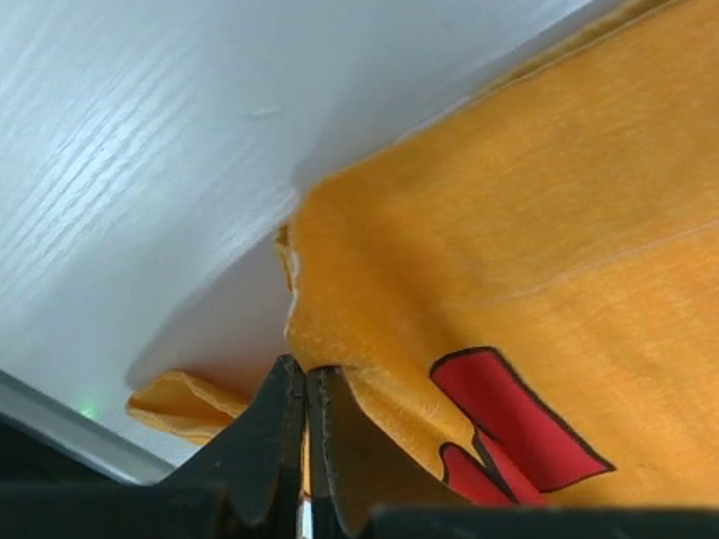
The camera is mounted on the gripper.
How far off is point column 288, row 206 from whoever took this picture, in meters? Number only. 0.153
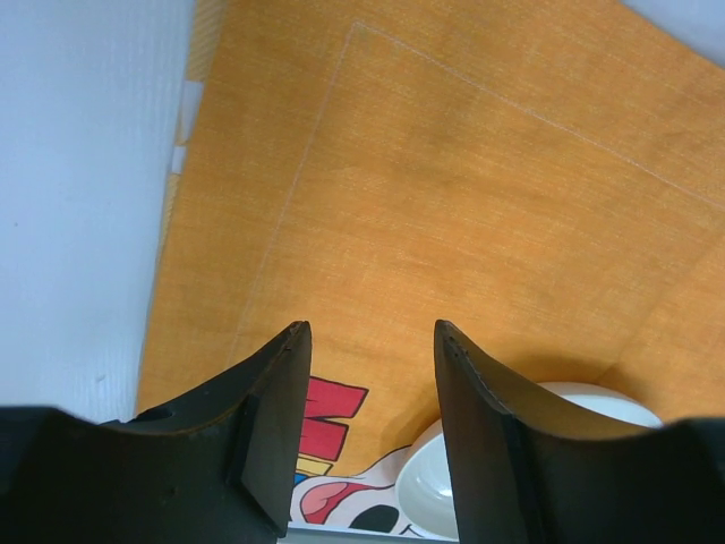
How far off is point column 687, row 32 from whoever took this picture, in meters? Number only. 0.179
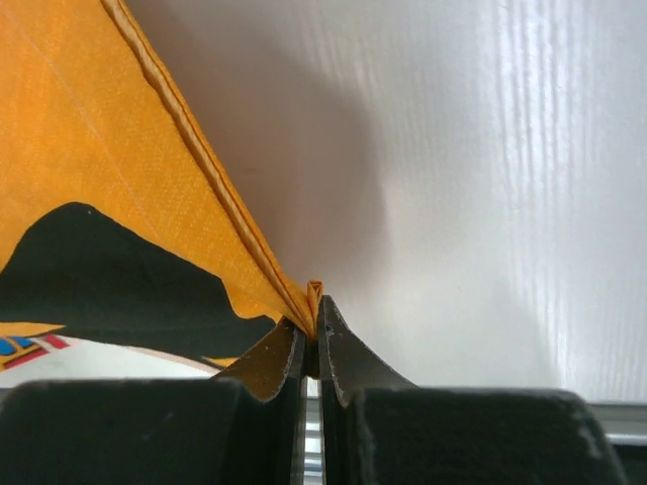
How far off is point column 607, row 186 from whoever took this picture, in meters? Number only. 0.167
